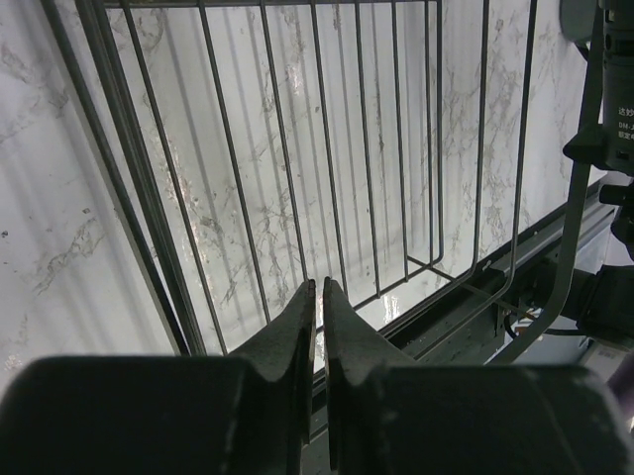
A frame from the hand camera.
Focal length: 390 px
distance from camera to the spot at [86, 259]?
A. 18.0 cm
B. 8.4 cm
A.
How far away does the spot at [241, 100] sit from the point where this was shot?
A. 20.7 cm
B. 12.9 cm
A.
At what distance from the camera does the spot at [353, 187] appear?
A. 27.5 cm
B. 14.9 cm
A.
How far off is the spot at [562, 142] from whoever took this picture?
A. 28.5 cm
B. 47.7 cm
B.
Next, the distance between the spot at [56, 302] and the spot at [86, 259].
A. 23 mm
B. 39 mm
A.
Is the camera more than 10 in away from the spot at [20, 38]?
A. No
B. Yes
A.
